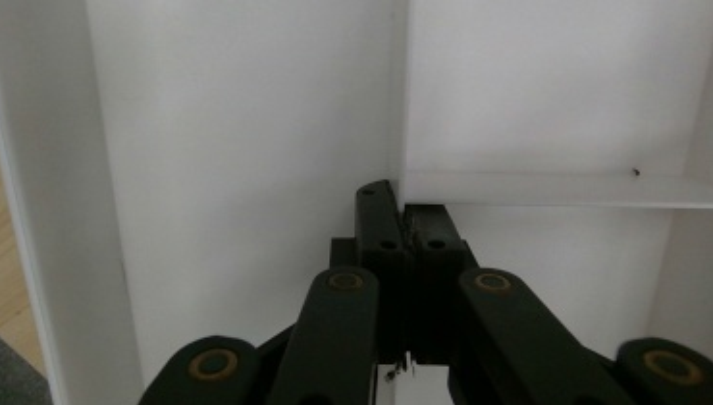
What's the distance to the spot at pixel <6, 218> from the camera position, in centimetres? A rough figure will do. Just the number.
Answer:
13
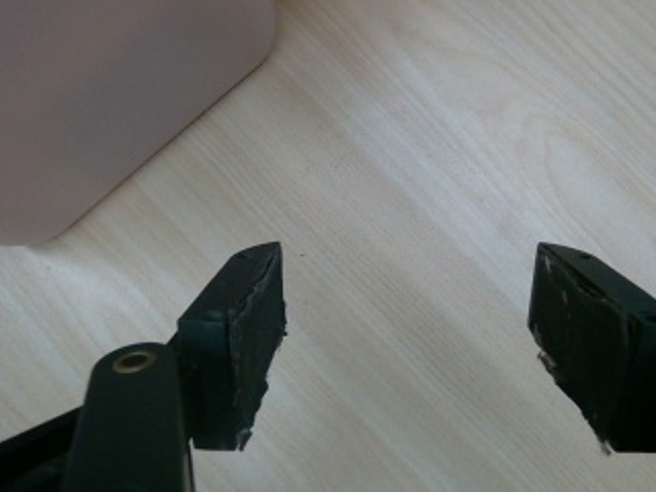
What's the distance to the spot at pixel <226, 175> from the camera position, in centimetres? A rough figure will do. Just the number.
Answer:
20
